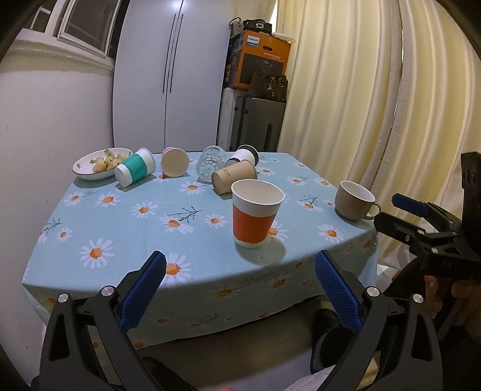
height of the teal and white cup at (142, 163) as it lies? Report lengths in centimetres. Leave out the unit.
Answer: 7.0
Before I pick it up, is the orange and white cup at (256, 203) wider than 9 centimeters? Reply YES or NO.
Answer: NO
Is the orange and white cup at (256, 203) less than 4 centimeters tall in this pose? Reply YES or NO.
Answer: NO
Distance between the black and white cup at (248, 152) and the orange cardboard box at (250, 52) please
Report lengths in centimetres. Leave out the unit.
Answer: 121.4
